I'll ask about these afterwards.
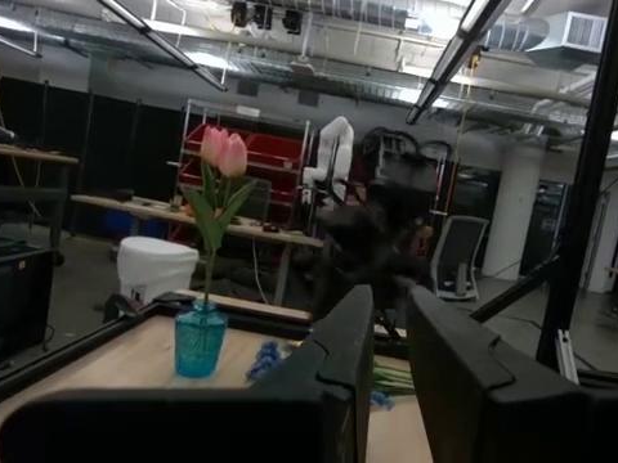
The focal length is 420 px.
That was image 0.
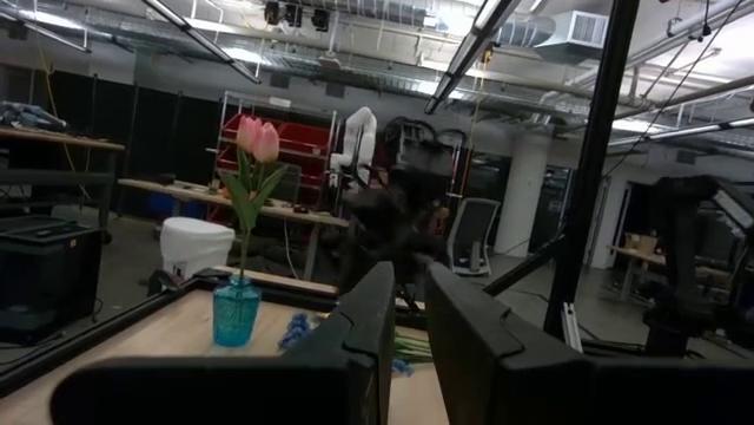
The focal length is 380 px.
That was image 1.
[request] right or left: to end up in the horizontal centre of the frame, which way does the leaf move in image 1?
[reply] right
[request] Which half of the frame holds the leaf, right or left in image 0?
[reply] left
